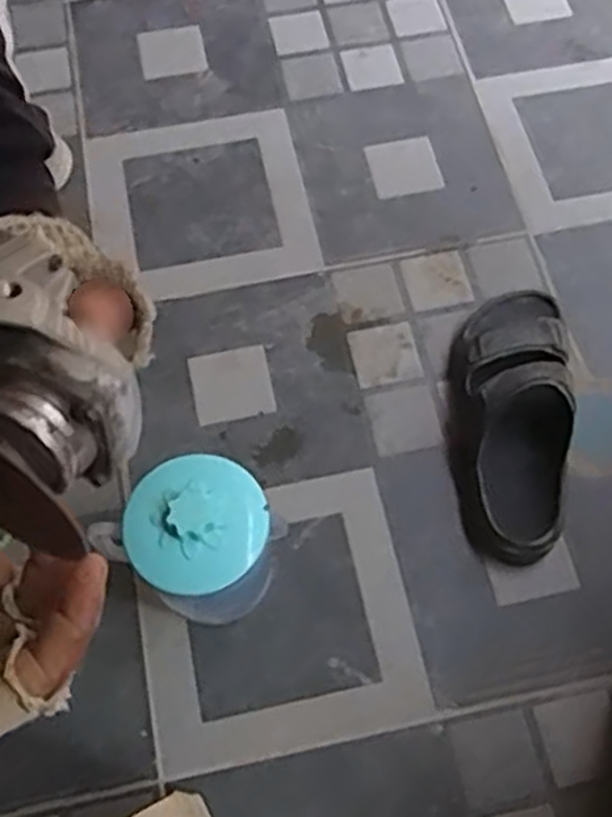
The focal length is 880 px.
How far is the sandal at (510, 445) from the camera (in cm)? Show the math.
Endpoints: (504, 293), (520, 567)
Physical size ≈ 27.8 cm
Size in the image = √((520 - 504)² + (567 - 293)²) = 274 px
Depth = focal length · physical size / size in the image = 880 · 27.8 / 274 = 89.3 cm
